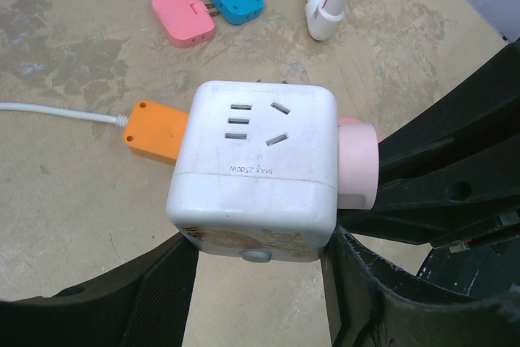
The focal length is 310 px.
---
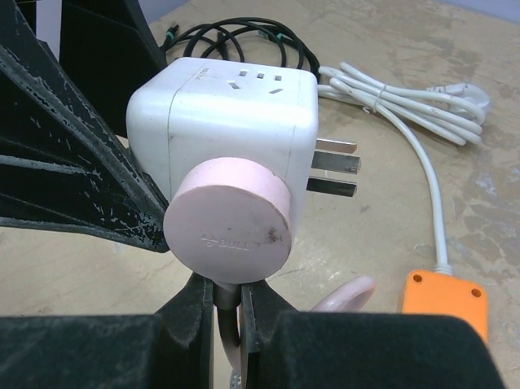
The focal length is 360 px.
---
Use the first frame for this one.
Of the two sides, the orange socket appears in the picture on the left.
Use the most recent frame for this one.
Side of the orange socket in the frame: right.
